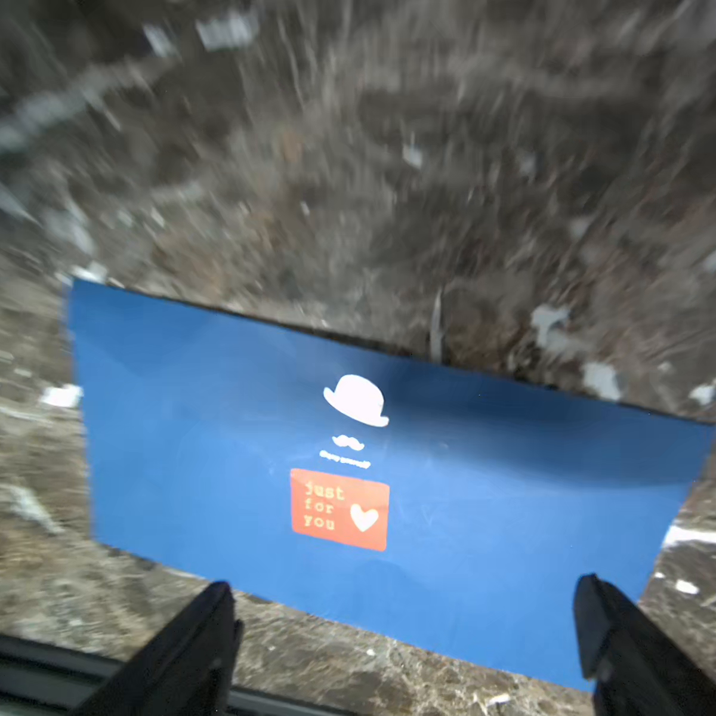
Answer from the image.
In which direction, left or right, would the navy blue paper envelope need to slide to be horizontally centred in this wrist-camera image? Left
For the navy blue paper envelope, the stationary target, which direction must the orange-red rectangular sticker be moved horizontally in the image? Right
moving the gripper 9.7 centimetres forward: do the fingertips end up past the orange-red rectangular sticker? Yes
